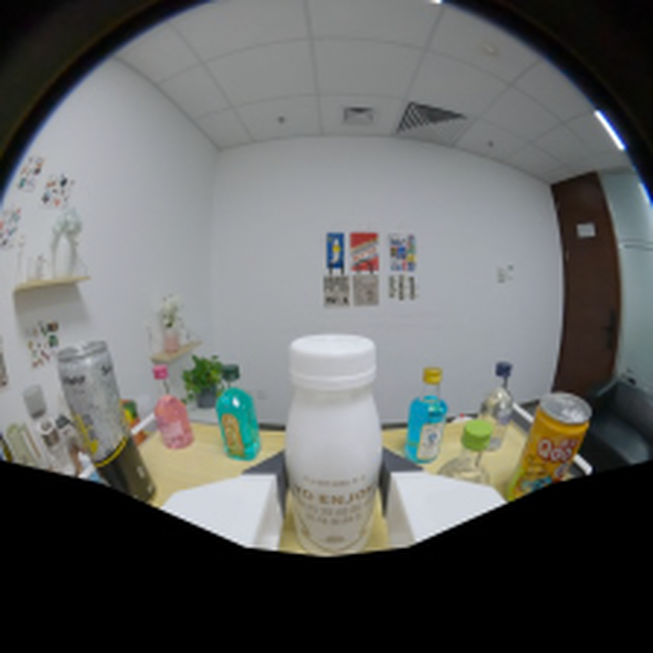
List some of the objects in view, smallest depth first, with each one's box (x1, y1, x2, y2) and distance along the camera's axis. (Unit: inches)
clear bottle green cap: [461, 420, 493, 452], 4.4 in
clear bottle dark cap: [496, 361, 513, 376], 8.4 in
blue liquid bottle: [405, 367, 449, 464], 8.4 in
teal glass bottle: [216, 364, 259, 461], 8.8 in
clear bottle dark cap: [222, 364, 239, 382], 9.0 in
pink liquid bottle: [155, 364, 195, 449], 9.1 in
green potted plant: [184, 356, 224, 408], 50.3 in

